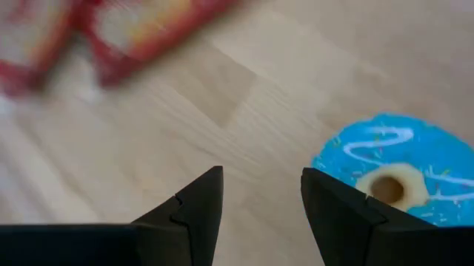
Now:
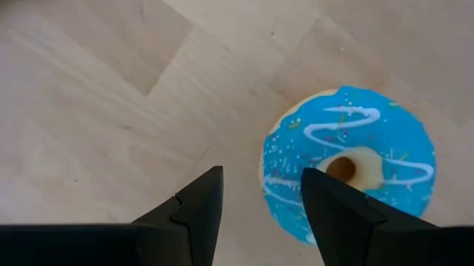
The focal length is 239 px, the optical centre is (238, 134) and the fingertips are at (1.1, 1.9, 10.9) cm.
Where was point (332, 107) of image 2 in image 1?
[367, 128]
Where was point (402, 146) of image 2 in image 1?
[441, 163]
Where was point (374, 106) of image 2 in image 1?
[407, 126]
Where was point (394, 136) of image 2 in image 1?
[431, 153]
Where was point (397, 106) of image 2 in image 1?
[432, 126]
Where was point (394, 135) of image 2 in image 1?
[431, 152]
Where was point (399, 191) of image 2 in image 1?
[447, 206]
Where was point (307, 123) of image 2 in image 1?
[346, 142]
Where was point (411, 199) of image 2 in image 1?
[461, 216]
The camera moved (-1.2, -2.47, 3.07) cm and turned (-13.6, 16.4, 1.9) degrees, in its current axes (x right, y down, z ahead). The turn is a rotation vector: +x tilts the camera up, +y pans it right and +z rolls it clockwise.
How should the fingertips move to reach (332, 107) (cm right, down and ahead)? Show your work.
In image 1: (367, 128)
Lens distortion: small
Corrected for the turn = (367, 128) rotated by (13.6, -16.4, -1.9) degrees = (290, 70)
Shift in x = 290 - 332 = -42 px
Pixels from centre = 290 - 238 = 52 px
Depth = (focal length * move right - pixels from centre * move ahead) / shift = (239 * (-1.2) - 52 * 3.07) / (-42) = (-286.8 - 159.64) / (-42) = -446.44 / (-42) = 10.6 cm
Right of the camera = (x - centre x) * depth / focal length = (332 - 238) * 10.6 / 239 = 4.2 cm
Down from the camera = (y - centre y) * depth / focal length = (107 - 134) * 10.6 / 239 = -1.2 cm
Offset = (right, down, depth) - fingertips = (4.2, -1.2, 10.6) - (1.1, 1.9, 10.9) = (3.1, -3.1, -0.3) cm
Would closing now pinch that exact spot? no
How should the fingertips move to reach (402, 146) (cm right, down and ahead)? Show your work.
In image 1: (441, 163)
Lens distortion: small
Corrected for the turn = (441, 163) rotated by (13.6, -16.4, -1.9) degrees = (344, 101)
Shift in x = 344 - 402 = -58 px
Pixels from centre = 344 - 238 = 106 px
Depth = (focal length * move right - pixels from centre * move ahead) / shift = (239 * (-1.2) - 106 * 3.07) / (-58) = (-286.8 - 325.42) / (-58) = -612.22 / (-58) = 10.6 cm
Right of the camera = (x - centre x) * depth / focal length = (402 - 238) * 10.6 / 239 = 7.3 cm
Down from the camera = (y - centre y) * depth / focal length = (146 - 134) * 10.6 / 239 = 0.5 cm
Offset = (right, down, depth) - fingertips = (7.3, 0.5, 10.6) - (1.1, 1.9, 10.9) = (6.2, -1.4, -0.3) cm
Would closing now pinch that exact spot? no
